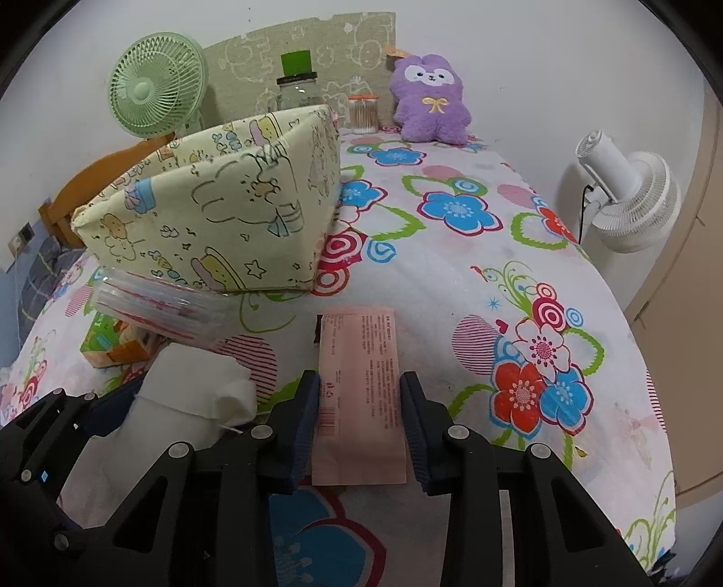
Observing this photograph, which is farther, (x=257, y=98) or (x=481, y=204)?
(x=257, y=98)

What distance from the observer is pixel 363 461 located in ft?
0.34

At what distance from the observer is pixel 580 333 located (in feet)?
0.46

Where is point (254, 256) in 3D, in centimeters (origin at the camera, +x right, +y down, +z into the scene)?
(-6.2, -3.2, 15.6)

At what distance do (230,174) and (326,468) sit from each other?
0.464 ft

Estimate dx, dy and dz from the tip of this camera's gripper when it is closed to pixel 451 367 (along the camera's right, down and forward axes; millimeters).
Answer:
(47, -6, 8)

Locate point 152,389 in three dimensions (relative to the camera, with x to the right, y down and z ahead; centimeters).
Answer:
(-9.4, 3.7, 9.8)

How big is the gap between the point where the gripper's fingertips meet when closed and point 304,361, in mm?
36

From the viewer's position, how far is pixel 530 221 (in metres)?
0.23

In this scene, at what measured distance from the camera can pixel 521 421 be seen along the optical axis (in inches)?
4.43

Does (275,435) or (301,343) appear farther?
(301,343)

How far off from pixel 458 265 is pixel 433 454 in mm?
148

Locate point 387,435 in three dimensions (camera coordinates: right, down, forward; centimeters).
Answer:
(1.2, 5.2, 10.7)

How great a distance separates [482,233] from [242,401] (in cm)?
21.5

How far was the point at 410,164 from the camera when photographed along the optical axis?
327mm

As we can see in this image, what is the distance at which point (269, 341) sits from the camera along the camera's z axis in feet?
0.52

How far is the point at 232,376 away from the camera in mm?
108

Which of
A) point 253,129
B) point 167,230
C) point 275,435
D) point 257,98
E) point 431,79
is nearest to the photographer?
point 275,435

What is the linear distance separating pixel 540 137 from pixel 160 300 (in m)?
0.77

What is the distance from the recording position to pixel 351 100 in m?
0.40

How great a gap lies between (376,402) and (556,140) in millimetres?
746

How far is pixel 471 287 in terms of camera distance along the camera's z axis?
0.17 meters

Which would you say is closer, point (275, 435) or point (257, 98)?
point (275, 435)

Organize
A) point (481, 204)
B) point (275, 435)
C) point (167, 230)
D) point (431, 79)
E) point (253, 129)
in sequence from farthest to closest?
point (431, 79), point (481, 204), point (253, 129), point (167, 230), point (275, 435)

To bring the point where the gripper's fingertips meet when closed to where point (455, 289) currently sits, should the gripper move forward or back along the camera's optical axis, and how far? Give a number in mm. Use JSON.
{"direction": "forward", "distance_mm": 44}

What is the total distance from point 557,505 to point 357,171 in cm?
35.6

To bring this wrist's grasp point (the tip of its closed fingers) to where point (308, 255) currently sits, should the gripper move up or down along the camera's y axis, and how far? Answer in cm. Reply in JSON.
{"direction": "up", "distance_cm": 6.8}
